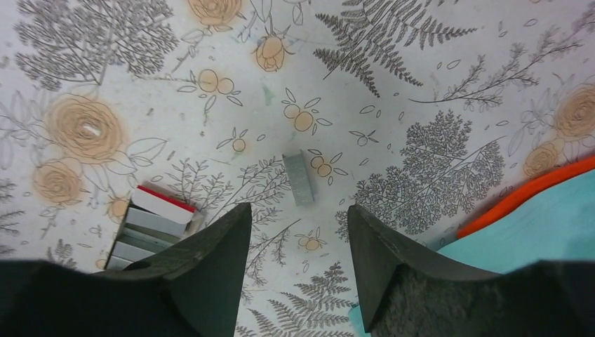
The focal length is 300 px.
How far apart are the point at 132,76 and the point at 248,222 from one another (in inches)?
4.17

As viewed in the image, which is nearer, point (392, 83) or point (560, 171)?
point (392, 83)

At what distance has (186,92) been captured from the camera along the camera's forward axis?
17.5cm

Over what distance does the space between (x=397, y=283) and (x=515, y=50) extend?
0.191m

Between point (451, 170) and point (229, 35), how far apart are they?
0.173 m

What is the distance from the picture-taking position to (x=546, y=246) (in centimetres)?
21.5

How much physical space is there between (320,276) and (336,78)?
151mm

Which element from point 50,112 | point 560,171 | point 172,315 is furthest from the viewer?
point 560,171

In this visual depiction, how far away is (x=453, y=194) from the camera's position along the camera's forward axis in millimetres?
226

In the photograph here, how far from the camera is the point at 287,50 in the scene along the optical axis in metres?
0.172

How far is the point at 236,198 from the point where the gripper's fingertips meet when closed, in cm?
7.0

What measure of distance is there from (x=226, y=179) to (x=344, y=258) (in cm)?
11.1

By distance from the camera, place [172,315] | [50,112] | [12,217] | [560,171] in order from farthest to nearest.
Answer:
[560,171] → [12,217] → [50,112] → [172,315]

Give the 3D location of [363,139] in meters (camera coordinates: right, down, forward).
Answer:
(0.042, -0.021, 0.200)

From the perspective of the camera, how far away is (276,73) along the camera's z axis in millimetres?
176

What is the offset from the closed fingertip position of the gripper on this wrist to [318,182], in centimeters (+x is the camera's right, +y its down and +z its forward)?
(1.3, -1.1, 5.9)

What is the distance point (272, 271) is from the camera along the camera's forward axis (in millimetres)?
233

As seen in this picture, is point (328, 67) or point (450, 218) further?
point (450, 218)

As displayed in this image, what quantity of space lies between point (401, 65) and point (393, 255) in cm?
13.9

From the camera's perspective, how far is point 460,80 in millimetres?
192

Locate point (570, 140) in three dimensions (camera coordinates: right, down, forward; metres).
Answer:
(0.198, -0.023, 0.220)

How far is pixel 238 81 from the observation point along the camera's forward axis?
0.576 ft

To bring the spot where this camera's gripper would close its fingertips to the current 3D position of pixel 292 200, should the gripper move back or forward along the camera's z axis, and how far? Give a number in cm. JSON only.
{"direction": "forward", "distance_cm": 6.2}

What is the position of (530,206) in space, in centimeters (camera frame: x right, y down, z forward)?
(16.8, 2.5, 21.9)

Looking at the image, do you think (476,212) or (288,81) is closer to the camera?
(288,81)

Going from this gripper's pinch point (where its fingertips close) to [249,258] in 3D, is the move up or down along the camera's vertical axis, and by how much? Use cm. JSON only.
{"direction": "down", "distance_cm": 4.6}

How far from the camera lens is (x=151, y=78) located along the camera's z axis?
16.9 centimetres
